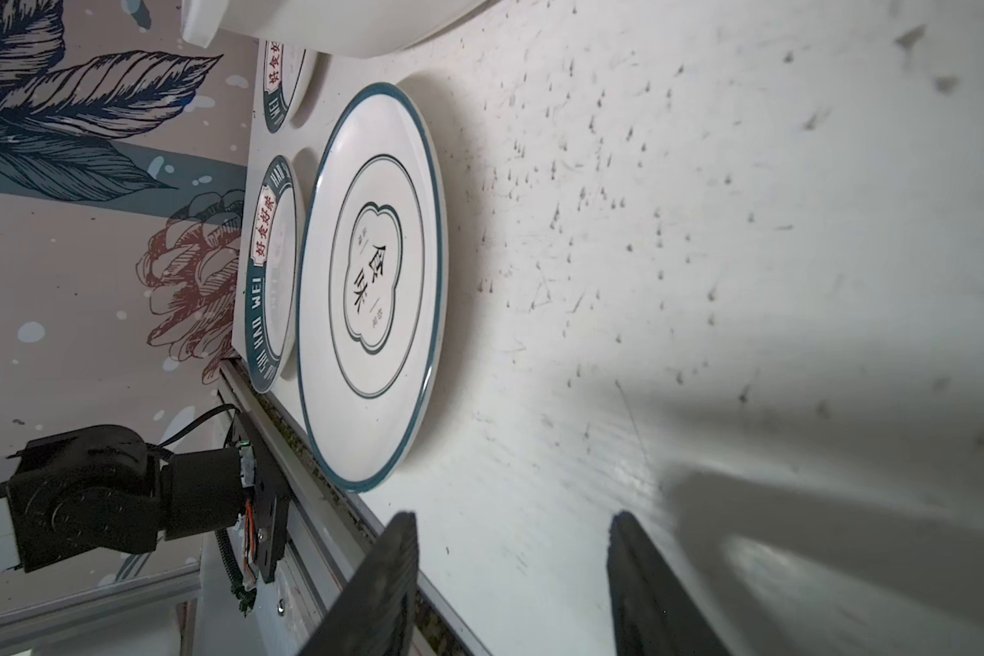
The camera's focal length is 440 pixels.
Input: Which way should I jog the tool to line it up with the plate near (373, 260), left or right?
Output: left
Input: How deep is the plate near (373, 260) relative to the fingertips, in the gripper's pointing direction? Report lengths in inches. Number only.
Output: 6.0
